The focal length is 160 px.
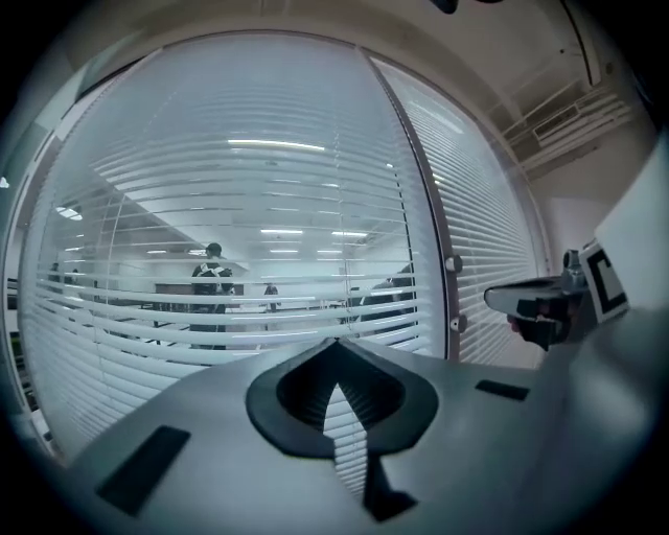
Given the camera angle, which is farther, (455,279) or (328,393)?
(455,279)

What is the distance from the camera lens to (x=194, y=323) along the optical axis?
0.447 ft

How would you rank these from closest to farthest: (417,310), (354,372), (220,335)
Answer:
1. (354,372)
2. (220,335)
3. (417,310)

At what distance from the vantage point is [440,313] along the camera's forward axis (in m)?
0.226

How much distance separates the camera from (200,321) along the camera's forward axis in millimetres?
139

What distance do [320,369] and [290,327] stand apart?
97mm

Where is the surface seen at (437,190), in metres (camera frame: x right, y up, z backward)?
(0.196, 0.146, -0.257)

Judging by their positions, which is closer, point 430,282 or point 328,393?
point 328,393

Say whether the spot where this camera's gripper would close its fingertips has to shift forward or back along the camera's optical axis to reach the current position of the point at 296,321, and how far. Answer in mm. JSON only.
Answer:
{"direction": "forward", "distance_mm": 66}

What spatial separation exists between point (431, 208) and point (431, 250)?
0.262ft

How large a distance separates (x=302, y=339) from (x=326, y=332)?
3.0 centimetres

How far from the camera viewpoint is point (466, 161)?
0.357 metres

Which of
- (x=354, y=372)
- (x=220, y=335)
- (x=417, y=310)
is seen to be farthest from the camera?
(x=417, y=310)

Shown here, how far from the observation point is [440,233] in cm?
24.0

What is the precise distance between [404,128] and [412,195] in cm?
19.5

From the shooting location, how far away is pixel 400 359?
0.071 meters

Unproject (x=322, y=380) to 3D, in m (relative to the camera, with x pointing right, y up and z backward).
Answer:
(-0.008, -0.073, -0.087)

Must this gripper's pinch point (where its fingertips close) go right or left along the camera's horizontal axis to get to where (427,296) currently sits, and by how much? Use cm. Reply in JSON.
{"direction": "right", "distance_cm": 13.8}

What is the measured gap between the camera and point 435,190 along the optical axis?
0.838 feet

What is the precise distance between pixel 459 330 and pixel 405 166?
0.315 m

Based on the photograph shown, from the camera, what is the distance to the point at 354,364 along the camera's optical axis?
8.3 cm

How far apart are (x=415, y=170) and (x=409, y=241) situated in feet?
0.498

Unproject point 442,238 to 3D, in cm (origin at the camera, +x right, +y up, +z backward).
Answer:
(18.4, 4.7, -24.0)

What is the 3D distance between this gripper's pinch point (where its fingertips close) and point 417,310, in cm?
16.7

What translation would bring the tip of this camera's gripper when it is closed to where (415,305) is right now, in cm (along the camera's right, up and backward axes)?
(11.6, -0.8, -11.7)

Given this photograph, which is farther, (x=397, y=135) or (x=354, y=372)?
(x=397, y=135)

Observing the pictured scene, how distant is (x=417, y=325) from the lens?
22.1 centimetres
